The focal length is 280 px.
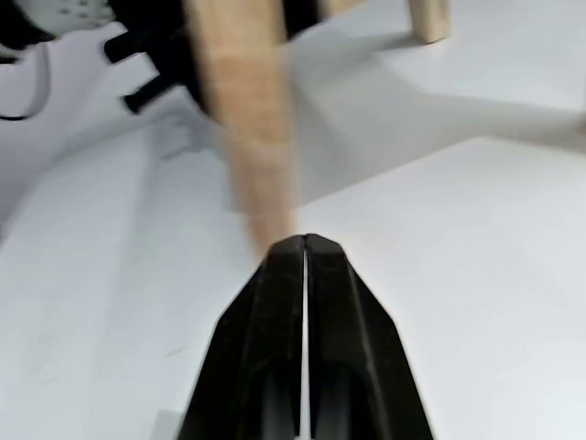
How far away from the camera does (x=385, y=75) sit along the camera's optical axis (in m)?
0.228

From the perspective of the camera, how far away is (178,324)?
5.54 inches

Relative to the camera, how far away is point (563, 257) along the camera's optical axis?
0.344 ft

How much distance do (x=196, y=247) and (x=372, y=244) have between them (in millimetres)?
106

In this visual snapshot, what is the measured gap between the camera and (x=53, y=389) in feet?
0.456

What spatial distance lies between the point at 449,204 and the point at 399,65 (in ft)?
0.522

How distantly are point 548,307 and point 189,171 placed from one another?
9.28 inches

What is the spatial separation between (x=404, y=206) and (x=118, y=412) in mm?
163

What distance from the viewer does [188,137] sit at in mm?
272

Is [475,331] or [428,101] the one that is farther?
[428,101]

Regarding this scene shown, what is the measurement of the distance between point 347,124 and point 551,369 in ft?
0.576

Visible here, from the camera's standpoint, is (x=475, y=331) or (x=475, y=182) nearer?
(x=475, y=331)

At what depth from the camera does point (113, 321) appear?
15.5 cm

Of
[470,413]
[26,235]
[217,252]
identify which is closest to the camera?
[470,413]

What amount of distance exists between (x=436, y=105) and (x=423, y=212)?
0.093 meters

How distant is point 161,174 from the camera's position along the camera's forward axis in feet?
0.793

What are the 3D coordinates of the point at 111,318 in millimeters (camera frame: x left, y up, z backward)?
(104, -48, -157)

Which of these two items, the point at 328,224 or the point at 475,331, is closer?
the point at 475,331

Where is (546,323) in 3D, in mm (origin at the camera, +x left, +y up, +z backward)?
(-85, -30, -94)

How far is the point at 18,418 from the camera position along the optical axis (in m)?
0.134

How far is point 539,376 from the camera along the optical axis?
8.6cm

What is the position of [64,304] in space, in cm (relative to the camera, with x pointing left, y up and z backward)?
(14.7, -4.5, -17.6)

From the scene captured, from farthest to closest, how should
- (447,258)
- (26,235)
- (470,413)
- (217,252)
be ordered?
(26,235), (217,252), (447,258), (470,413)
